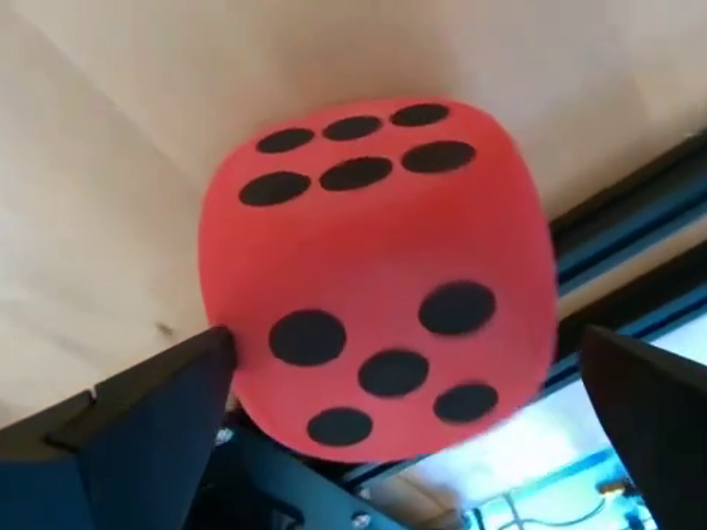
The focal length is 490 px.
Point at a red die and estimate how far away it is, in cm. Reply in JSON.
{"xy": [376, 260], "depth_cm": 10.1}
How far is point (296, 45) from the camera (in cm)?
15.2
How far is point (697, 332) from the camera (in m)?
0.241
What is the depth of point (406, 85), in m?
0.165
